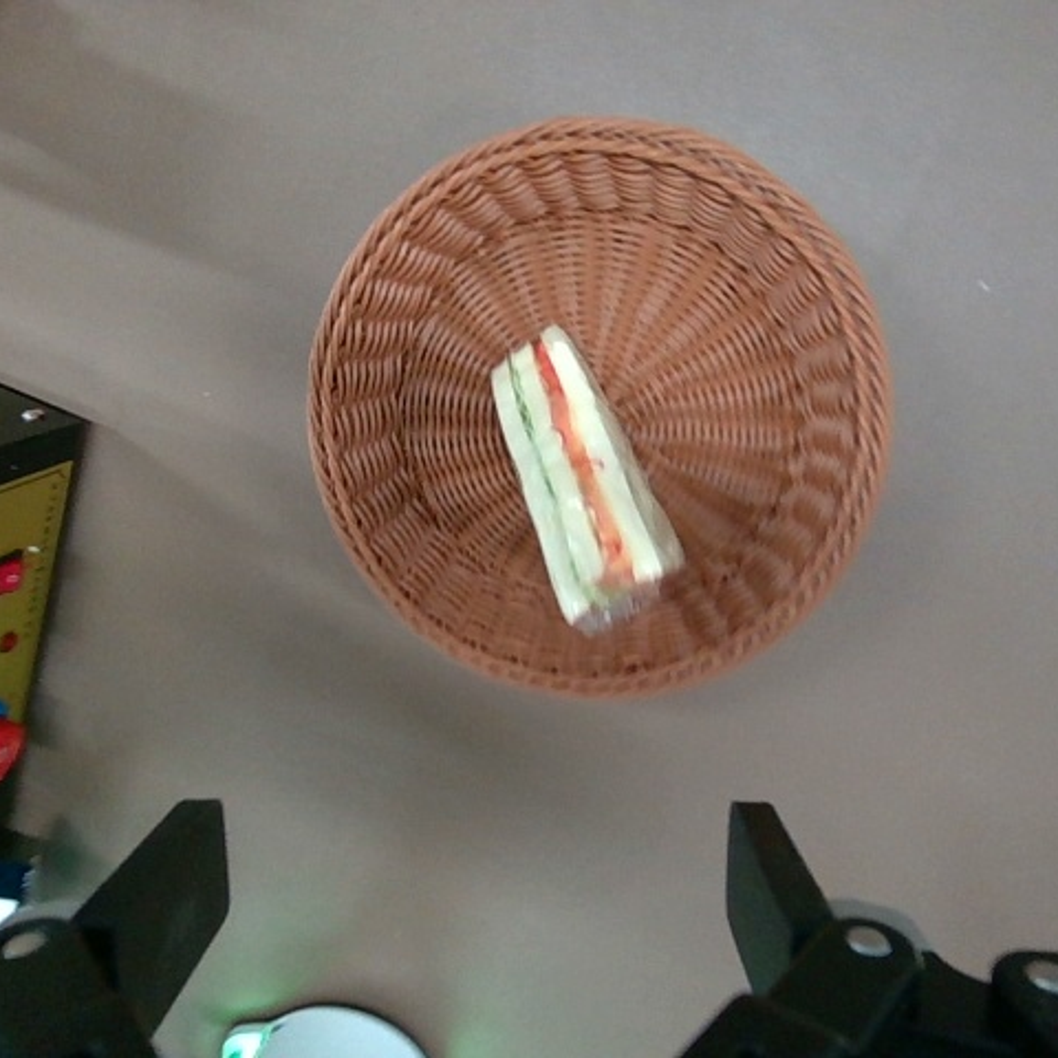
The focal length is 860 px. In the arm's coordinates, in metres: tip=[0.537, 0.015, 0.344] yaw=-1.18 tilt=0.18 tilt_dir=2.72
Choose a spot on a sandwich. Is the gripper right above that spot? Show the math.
Sandwich: pixel (585, 477)
Spot straight below the gripper: (587, 504)
Error right in the image ≈ -0.002 m
Error up in the image ≈ 0.011 m
Image right, in the arm's axes = (cos(yaw), sin(yaw)) = (cos(-1.18), sin(-1.18)) = (0.381, -0.925)
Image up, in the arm's axes = (-sin(yaw), cos(yaw)) = (0.925, 0.381)
Move = error right · image right + error up · image up = -0.002 · (0.381, -0.925) + 0.011 · (0.925, 0.381) = (0.009, 0.006) m
Target = tip + move = (0.537, 0.015) + (0.009, 0.006) = (0.546, 0.021) m
Distance to move = √(0.009² + 0.006²) = 0.011 m
Lined up (within 0.02 m)? 0.011 < 0.02, so yes
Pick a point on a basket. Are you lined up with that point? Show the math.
Basket: pixel (391, 309)
Spot straight below the gripper: (587, 504)
Error right in the image ≈ -0.109 m
Error up in the image ≈ 0.086 m
Image right, in the arm's axes = (cos(yaw), sin(yaw)) = (cos(-1.18), sin(-1.18)) = (0.381, -0.925)
Image up, in the arm's axes = (-sin(yaw), cos(yaw)) = (0.925, 0.381)
Move = error right · image right + error up · image up = -0.109 · (0.381, -0.925) + 0.086 · (0.925, 0.381) = (0.038, 0.134) m
Target = tip + move = (0.537, 0.015) + (0.038, 0.134) = (0.575, 0.149) m
Distance to move = √(0.038² + 0.134²) = 0.139 m
Lined up (within 0.02 m)? 0.139 ≥ 0.02, so no
